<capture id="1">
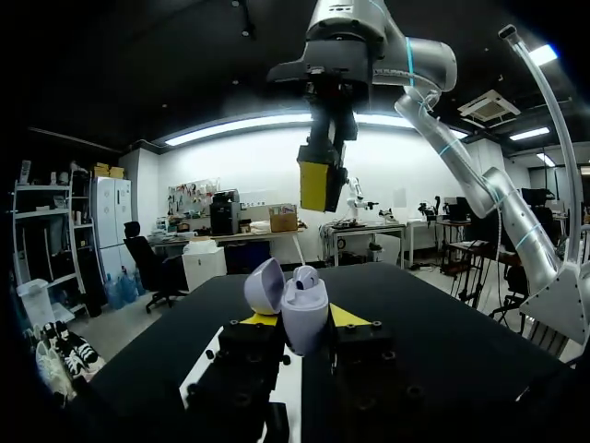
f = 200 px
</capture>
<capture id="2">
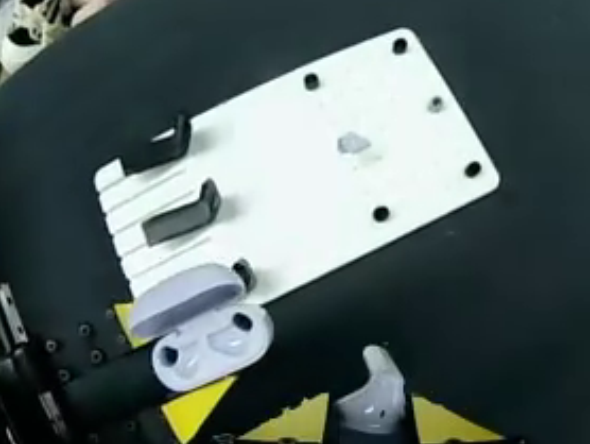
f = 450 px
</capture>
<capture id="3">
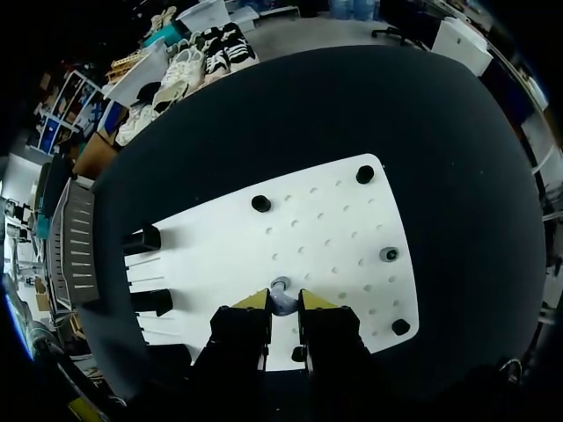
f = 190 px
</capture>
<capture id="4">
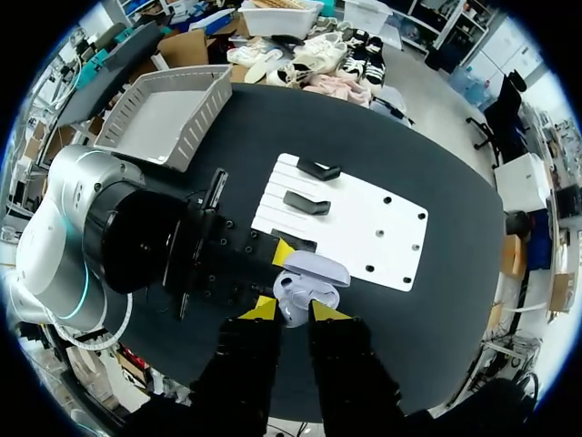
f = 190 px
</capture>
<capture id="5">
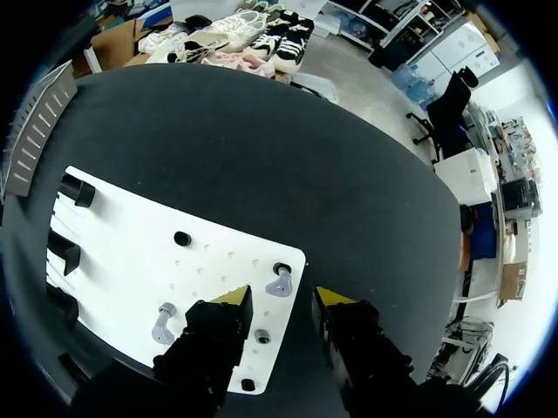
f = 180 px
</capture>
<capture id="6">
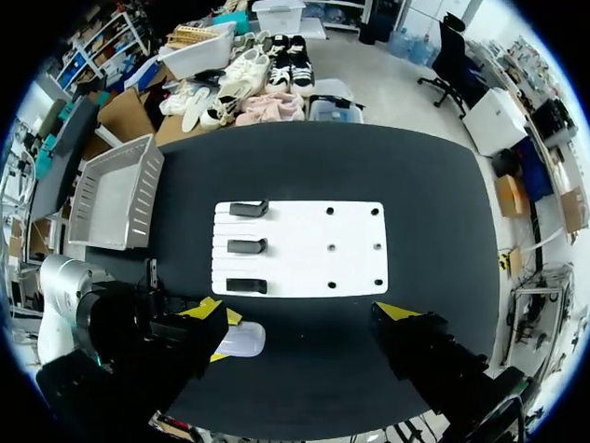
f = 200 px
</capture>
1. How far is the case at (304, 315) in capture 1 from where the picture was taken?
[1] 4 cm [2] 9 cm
[2] 9 cm
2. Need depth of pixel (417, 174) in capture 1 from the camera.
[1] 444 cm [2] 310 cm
[2] 310 cm
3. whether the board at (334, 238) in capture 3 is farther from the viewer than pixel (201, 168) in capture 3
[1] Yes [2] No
[2] No
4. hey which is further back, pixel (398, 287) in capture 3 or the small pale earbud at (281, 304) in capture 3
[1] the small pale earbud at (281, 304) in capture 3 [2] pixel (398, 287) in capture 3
[2] pixel (398, 287) in capture 3
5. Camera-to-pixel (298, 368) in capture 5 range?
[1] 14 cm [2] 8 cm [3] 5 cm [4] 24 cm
[1] 14 cm
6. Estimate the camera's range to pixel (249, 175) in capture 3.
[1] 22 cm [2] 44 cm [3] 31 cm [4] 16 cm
[4] 16 cm
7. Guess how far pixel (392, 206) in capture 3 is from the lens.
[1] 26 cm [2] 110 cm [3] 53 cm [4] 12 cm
[4] 12 cm
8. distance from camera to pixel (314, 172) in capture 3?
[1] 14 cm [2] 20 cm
[1] 14 cm
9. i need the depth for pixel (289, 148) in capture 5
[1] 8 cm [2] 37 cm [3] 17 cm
[3] 17 cm
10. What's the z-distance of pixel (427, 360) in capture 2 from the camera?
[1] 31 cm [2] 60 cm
[1] 31 cm
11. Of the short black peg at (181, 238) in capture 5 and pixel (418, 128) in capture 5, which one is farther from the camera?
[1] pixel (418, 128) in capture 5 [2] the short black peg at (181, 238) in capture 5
[1] pixel (418, 128) in capture 5
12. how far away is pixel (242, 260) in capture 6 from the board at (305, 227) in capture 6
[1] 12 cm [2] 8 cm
[1] 12 cm
